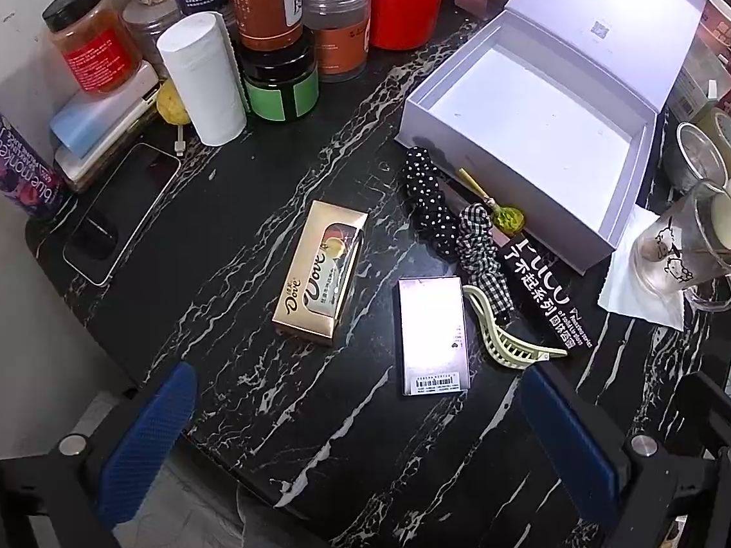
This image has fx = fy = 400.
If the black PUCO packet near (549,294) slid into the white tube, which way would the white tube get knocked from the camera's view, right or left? Left
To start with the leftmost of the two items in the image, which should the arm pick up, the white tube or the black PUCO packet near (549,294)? The white tube
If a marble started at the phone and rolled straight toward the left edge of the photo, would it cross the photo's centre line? No
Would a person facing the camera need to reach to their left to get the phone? No
